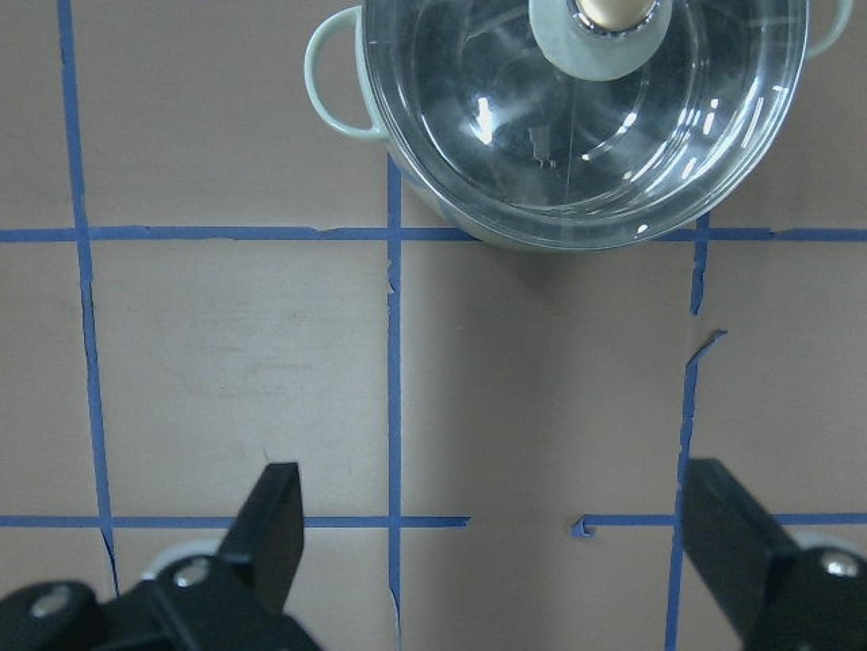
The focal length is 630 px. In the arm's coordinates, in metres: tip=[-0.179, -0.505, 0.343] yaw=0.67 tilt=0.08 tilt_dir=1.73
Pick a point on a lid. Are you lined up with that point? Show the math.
Lid: at (561, 162)
Spot straight below the gripper: (452, 313)
Offset right in the image ≈ 0.076 m
Offset up in the image ≈ 0.110 m
Image right, in the arm's axes = (cos(yaw), sin(yaw)) = (cos(0.67), sin(0.67)) = (0.784, 0.621)
Image up, in the arm's axes = (-sin(yaw), cos(yaw)) = (-0.621, 0.784)
Move = offset right × image right + offset up × image up = 0.076 × (0.784, 0.621) + 0.110 × (-0.621, 0.784) = (-0.009, 0.133) m
Target = tip + move = (-0.179, -0.505) + (-0.009, 0.133) = (-0.188, -0.372) m
Distance to move = √((-0.009)² + 0.133²) = 0.133 m
Lined up (within 0.02 m)? 0.133 ≥ 0.02, so no
